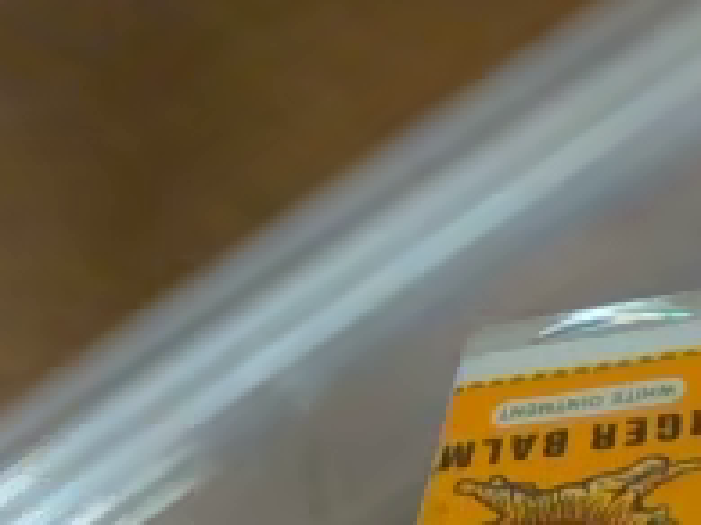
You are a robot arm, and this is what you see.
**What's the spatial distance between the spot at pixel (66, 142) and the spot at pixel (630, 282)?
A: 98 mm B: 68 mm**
A: 98 mm

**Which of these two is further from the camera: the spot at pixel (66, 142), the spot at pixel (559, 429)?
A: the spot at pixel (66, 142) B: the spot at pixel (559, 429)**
A: the spot at pixel (66, 142)

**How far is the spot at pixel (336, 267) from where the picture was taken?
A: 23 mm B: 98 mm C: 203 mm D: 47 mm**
C: 203 mm

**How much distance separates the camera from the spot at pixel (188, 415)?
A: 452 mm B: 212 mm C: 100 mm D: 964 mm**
B: 212 mm

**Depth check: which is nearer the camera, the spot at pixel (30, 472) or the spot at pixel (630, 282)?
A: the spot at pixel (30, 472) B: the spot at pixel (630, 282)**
B: the spot at pixel (630, 282)

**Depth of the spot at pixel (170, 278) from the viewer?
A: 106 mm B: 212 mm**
B: 212 mm

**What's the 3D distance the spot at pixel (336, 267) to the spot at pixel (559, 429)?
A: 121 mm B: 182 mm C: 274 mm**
A: 121 mm

